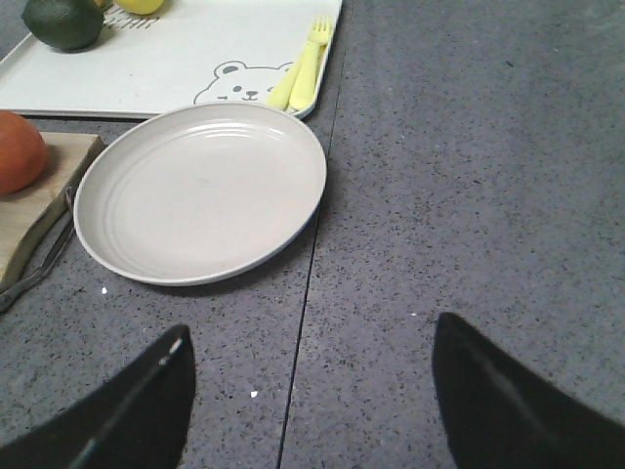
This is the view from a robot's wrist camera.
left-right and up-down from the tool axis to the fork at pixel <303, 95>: 1.2 cm left; 2.4 cm up.
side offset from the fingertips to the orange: 23.3 cm left.
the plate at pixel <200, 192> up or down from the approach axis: Down.
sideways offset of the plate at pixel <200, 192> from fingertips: 9.7 cm left.
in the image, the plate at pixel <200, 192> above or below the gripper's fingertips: Above.
